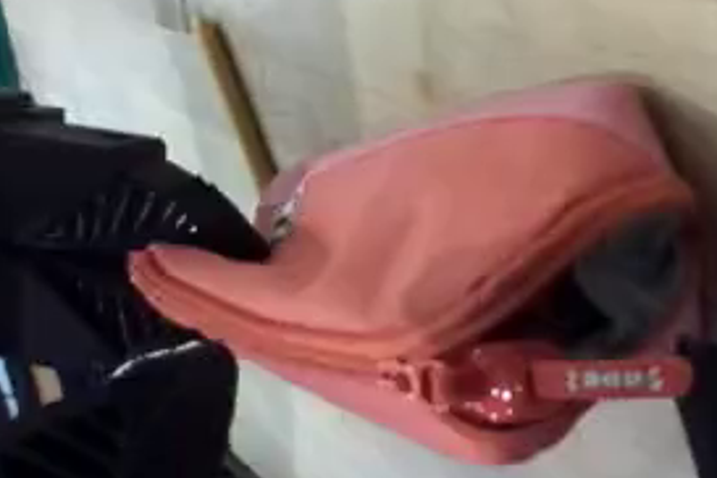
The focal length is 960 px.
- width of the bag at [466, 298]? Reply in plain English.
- It's about 127 mm across.
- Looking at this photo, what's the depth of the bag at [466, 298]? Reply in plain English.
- It's about 213 mm away.
